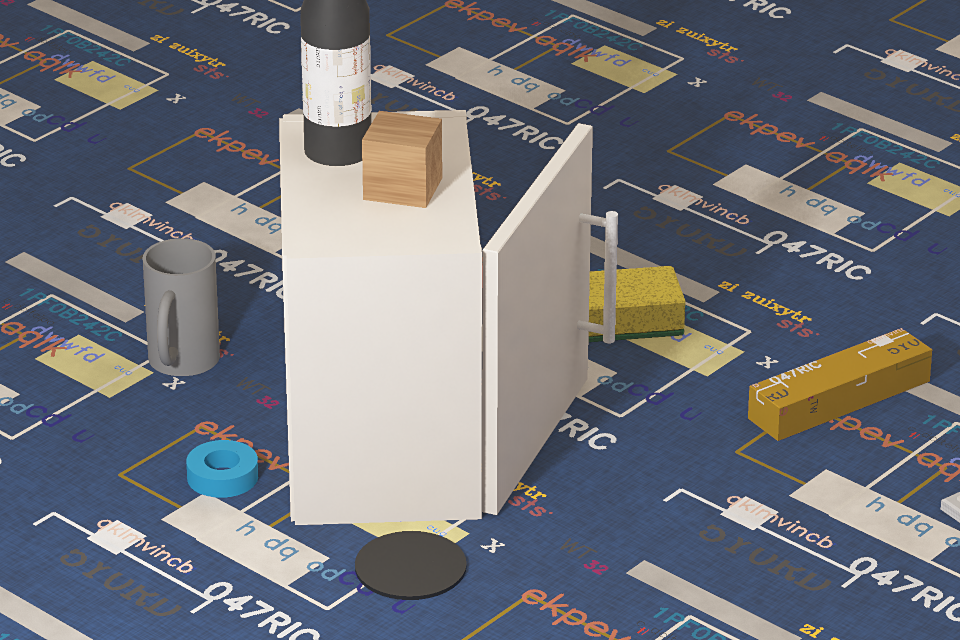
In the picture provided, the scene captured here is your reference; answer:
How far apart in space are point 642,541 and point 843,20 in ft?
3.369

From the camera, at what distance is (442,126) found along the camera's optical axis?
3.227 m

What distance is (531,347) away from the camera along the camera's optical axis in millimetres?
3185

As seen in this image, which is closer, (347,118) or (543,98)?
(347,118)

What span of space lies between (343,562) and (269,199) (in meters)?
0.635

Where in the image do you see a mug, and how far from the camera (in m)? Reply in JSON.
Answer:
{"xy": [181, 307], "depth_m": 3.341}

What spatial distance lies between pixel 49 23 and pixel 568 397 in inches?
37.64

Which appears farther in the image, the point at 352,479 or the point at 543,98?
the point at 543,98

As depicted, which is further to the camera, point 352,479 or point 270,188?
point 270,188

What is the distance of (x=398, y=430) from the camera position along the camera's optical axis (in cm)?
312.9

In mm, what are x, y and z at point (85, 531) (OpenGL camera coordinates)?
(-347, -186, -3168)

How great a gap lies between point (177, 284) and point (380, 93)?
1.941 feet

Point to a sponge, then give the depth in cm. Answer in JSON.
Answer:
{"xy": [640, 303], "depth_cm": 341.8}

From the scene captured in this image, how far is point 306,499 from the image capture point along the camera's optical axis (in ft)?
10.375

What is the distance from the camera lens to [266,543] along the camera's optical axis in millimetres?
3153

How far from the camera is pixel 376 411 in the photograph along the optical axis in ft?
10.228

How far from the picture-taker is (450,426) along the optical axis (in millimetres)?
3130

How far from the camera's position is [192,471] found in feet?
10.542

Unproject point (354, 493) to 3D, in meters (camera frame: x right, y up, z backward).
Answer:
(-0.110, -0.152, -3.162)
